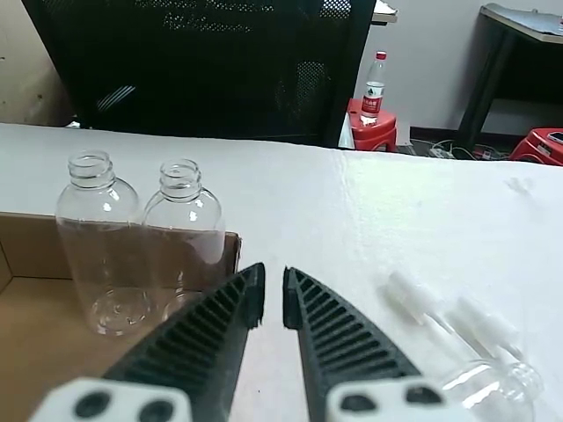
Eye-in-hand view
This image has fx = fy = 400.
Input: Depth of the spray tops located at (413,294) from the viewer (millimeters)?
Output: I'd estimate 335 mm.
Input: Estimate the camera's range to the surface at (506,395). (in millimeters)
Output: Looks like 275 mm.
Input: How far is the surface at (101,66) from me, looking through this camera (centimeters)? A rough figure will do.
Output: 67 cm from the camera.
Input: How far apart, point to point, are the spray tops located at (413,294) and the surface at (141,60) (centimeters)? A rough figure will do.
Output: ~56 cm
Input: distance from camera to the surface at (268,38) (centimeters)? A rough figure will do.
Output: Roughly 63 cm.
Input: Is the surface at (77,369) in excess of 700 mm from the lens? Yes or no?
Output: no
